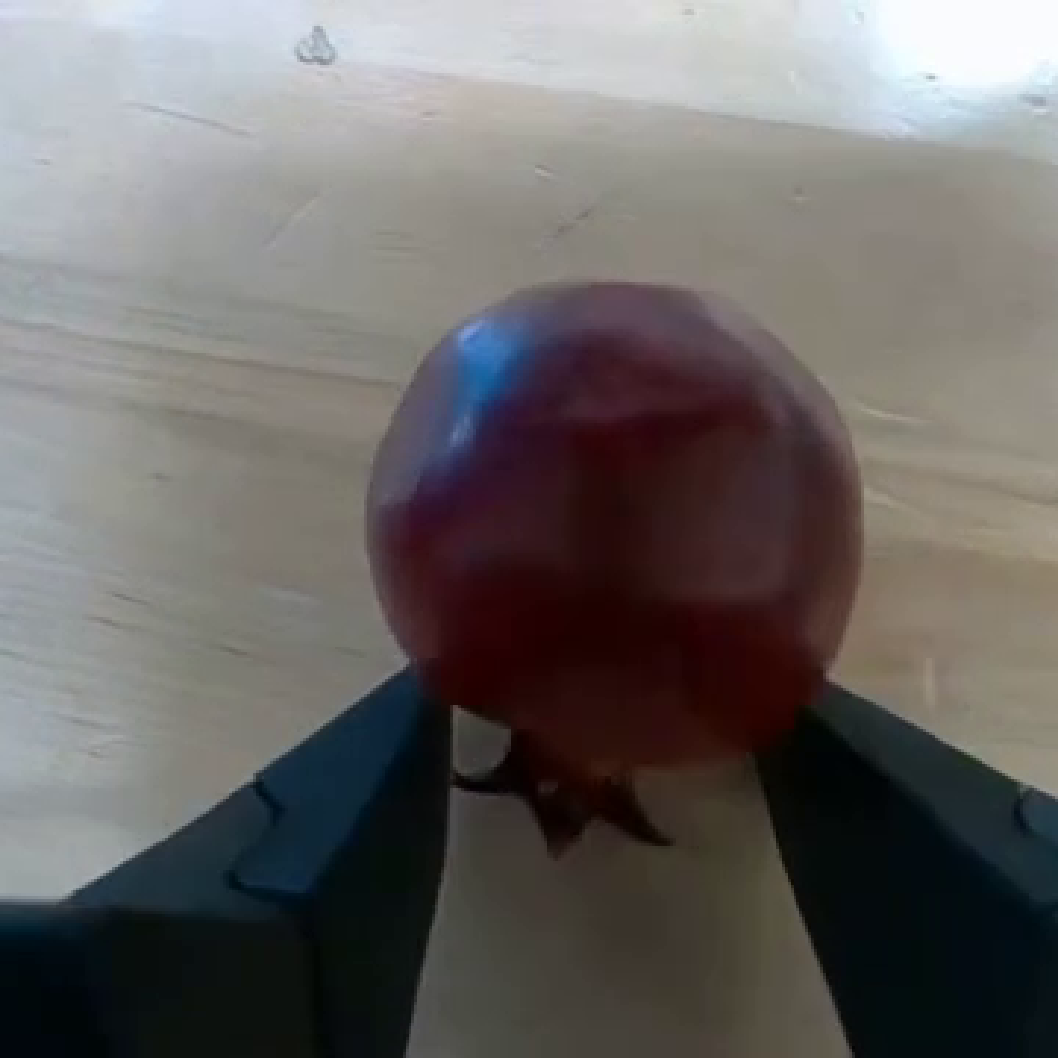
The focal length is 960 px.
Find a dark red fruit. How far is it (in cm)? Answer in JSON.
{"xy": [618, 501], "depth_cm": 7.6}
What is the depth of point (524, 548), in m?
0.08
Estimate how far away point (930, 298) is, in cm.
12.9
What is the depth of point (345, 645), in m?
0.12
